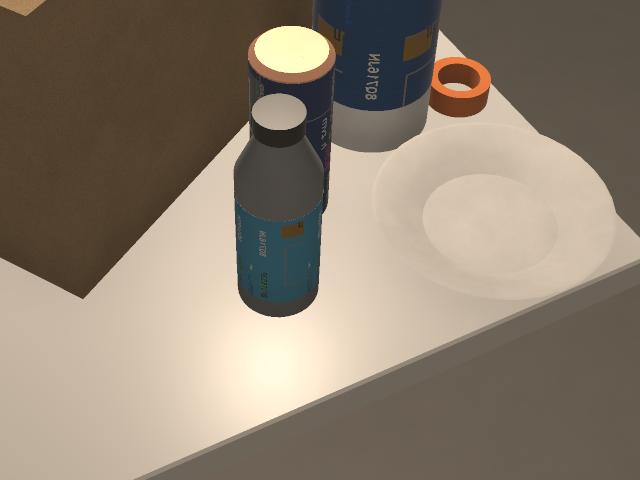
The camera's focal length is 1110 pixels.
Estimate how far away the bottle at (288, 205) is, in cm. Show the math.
Physical size ≈ 5.0 cm
Edge pixels: (235, 205), (322, 205)
Apparent size = 322 - 235 = 87 px
Depth = focal length * physical size / apparent size = 1110 * 5.0 / 87 = 63.8 cm
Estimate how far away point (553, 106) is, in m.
1.786
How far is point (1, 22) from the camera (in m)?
0.557
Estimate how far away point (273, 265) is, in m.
0.664
